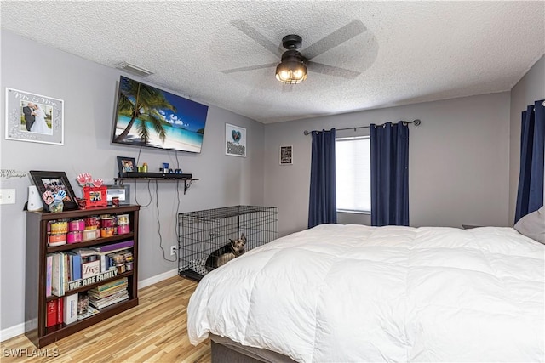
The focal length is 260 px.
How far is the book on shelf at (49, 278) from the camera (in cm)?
199.5
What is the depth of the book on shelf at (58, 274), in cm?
201.8
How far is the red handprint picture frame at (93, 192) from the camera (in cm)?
233.8
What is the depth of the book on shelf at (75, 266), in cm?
211.9
